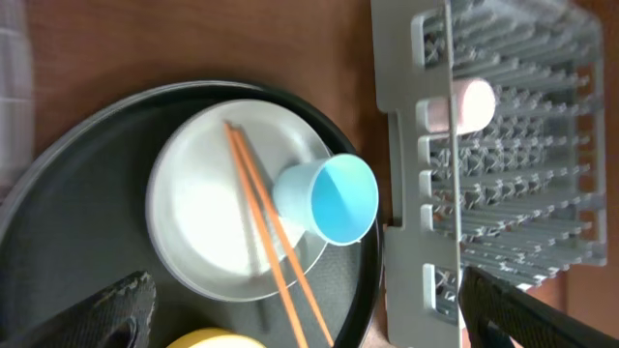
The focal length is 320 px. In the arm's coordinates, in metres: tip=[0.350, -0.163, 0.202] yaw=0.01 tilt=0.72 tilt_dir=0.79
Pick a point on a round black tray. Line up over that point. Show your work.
Round black tray: pixel (75, 243)
Spot straight below the gripper: (180, 217)
Offset right in the image ≈ -0.074 m
Offset up in the image ≈ -0.016 m
Image right, in the arm's axes = (cos(yaw), sin(yaw)) = (cos(0.01), sin(0.01)) = (1.000, 0.010)
Image up, in the arm's axes = (-sin(yaw), cos(yaw)) = (-0.010, 1.000)
Move = offset right × image right + offset up × image up = -0.074 × (1.000, 0.010) + (-0.016) × (-0.010, 1.000) = (-0.074, -0.017) m
New position = tip + move = (0.350, -0.163) + (-0.074, -0.017) = (0.276, -0.180) m
Distance to move = √((-0.074)² + (-0.017)²) = 0.076 m
Already lined up (within 0.02 m)? 0.076 ≥ 0.02, so no
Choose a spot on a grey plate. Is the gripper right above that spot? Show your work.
Grey plate: pixel (205, 237)
Spot straight below the gripper: (180, 217)
Offset right in the image ≈ 0.023 m
Offset up in the image ≈ -0.019 m
Image right, in the arm's axes = (cos(yaw), sin(yaw)) = (cos(0.01), sin(0.01)) = (1.000, 0.010)
Image up, in the arm's axes = (-sin(yaw), cos(yaw)) = (-0.010, 1.000)
Move = offset right × image right + offset up × image up = 0.023 × (1.000, 0.010) + (-0.019) × (-0.010, 1.000) = (0.023, -0.019) m
New position = tip + move = (0.350, -0.163) + (0.023, -0.019) = (0.373, -0.182) m
Distance to move = √(0.023² + (-0.019)²) = 0.030 m
Lined up (within 0.02 m)? 0.030 ≥ 0.02, so no
